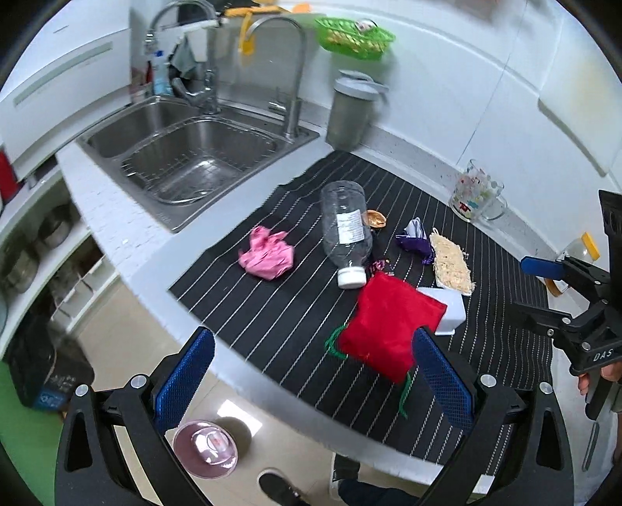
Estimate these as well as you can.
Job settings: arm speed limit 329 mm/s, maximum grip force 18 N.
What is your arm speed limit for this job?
My arm speed limit for this job is 329 mm/s.

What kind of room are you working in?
I am in a kitchen, looking down at a counter.

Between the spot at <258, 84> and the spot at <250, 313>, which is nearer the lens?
spot at <250, 313>

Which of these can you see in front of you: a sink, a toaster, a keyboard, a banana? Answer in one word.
Sink

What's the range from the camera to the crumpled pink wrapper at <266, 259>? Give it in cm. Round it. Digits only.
25

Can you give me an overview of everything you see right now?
I see a counter with a metal double sink and taps on the left, and a dark striped mat holding a clear bottle, a red pouch with green cord, a crumpled pink item, and a few other small things. A grey container, a green basket and a glass mug are along the tiled wall. Below the counter there are shelves, a pinkish bucket on the floor and part of someone's feet, and black gripper parts with blue pads are in the foreground.

